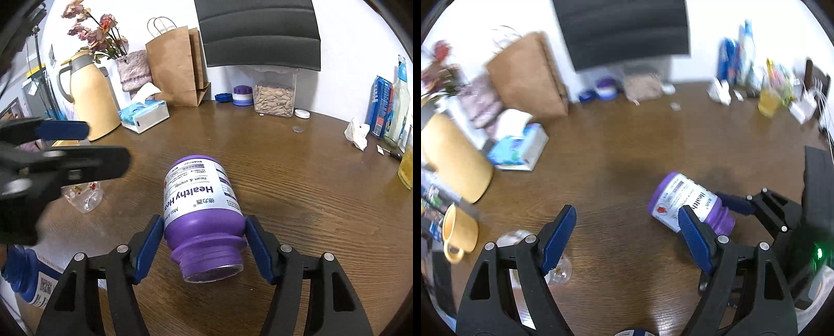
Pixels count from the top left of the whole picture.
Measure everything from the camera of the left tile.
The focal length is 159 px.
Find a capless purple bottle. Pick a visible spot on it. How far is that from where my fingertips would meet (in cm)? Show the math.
Where the fingertips would meet: pixel (206, 219), depth ≈ 12.9 cm
Capless purple bottle: pixel (198, 196), depth ≈ 10.6 cm
Forward = object depth − fingertip depth = 10.6 − 12.9 = -2.3 cm
Right of the fingertips ≈ -0.5 cm
Down from the fingertips ≈ -2.2 cm
Distance = √(forward² + right² + down²) = √((-2.3)² + (-0.5)² + (-2.2)²) = 3.2 cm
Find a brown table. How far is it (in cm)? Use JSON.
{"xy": [296, 193], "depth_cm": 16.7}
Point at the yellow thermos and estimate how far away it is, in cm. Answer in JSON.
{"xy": [90, 97], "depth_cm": 34.5}
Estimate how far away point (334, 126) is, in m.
0.27
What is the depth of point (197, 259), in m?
0.09
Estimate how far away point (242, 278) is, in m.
0.11
